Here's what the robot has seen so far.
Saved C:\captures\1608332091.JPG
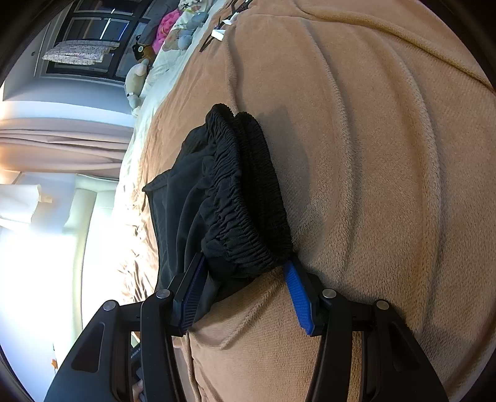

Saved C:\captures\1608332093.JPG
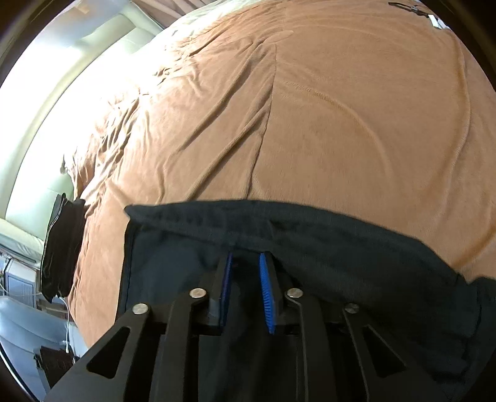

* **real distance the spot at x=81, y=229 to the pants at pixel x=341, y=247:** 58 centimetres.
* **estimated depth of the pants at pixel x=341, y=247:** 9 centimetres.
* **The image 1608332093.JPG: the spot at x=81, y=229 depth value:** 39 centimetres.
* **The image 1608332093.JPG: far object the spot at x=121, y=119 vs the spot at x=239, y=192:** The spot at x=121, y=119.
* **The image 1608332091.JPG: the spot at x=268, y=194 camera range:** 12 centimetres.
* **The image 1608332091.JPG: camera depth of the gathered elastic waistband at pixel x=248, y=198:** 12 centimetres.
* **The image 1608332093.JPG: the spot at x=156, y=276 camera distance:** 15 centimetres.
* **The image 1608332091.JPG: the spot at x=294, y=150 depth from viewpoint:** 12 centimetres.
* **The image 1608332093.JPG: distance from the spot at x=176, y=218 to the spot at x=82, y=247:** 41 centimetres.
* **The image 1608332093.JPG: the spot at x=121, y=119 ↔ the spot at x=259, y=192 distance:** 53 centimetres.
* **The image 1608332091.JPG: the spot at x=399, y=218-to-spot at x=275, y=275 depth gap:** 5 centimetres.
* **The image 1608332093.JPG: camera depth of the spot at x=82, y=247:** 35 centimetres.
